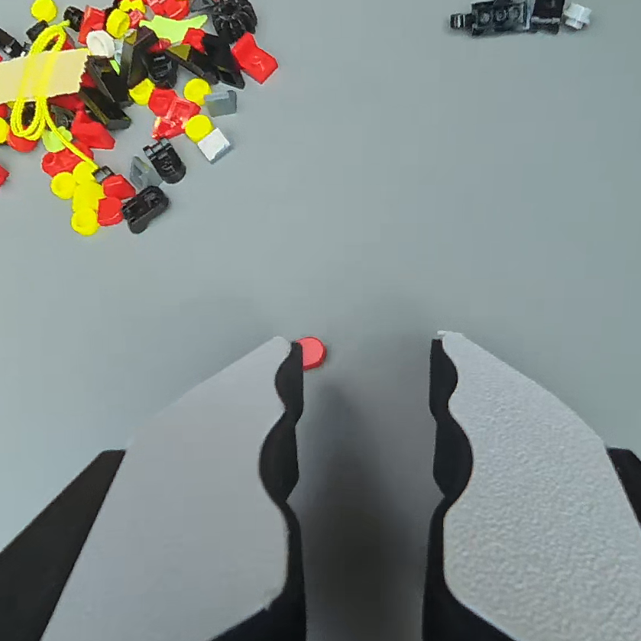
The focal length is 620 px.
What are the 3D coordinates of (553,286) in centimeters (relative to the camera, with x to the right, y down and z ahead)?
(5.9, -0.7, 15.2)

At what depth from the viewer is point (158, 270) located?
0.18 meters

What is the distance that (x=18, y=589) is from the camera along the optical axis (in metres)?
0.07

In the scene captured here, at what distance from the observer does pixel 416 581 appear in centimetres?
13.5

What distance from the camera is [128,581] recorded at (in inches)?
2.82

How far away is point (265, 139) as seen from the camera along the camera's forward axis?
19.0cm

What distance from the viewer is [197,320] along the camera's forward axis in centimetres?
17.5

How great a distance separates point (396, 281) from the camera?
0.16m

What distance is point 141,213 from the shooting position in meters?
0.19

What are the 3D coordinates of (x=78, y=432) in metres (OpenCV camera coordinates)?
(-0.066, 0.032, 0.172)

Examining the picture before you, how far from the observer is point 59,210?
20.1 centimetres
